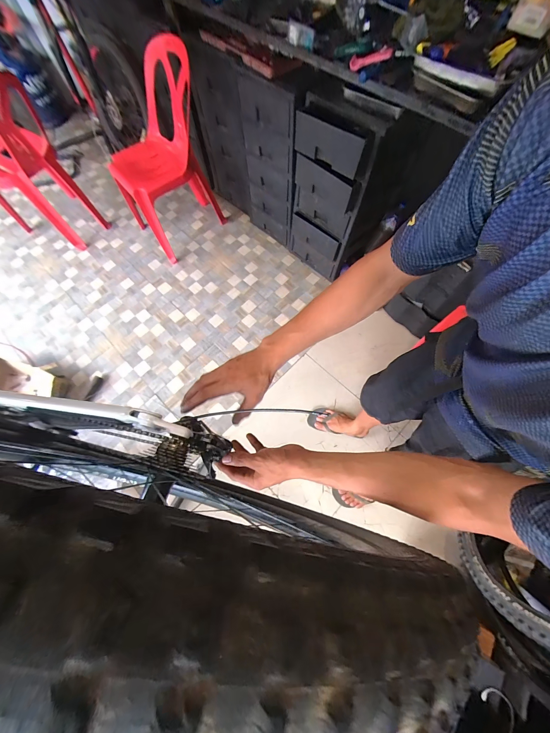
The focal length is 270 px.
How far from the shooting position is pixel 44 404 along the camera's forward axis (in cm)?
39.4

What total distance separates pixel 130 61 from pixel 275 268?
4.872 feet

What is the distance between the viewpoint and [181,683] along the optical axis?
63 mm

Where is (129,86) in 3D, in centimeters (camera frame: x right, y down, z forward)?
(-96.2, -184.6, 178.1)

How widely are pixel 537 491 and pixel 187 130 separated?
6.565 ft

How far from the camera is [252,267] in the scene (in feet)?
5.479

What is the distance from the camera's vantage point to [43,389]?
1386 millimetres

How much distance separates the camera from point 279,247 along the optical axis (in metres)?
1.696

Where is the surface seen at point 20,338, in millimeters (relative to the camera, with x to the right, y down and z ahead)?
(-1426, -155, 1512)

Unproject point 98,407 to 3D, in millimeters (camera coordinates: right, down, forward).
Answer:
(-259, 60, 396)

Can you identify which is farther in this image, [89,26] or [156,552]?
[89,26]

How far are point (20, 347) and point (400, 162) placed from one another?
2116 mm

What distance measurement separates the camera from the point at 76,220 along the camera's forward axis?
1.839 m

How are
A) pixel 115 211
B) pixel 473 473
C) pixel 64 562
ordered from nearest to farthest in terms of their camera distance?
pixel 64 562 < pixel 473 473 < pixel 115 211

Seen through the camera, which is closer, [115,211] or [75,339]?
[75,339]

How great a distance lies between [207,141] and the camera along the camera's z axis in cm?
160.8

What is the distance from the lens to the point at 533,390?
9.56 inches

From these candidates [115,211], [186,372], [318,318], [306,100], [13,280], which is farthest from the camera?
[115,211]

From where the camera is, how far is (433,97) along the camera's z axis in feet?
2.569

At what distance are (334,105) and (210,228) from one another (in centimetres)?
105.5

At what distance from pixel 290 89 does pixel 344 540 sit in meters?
1.421

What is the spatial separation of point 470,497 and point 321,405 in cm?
101.0
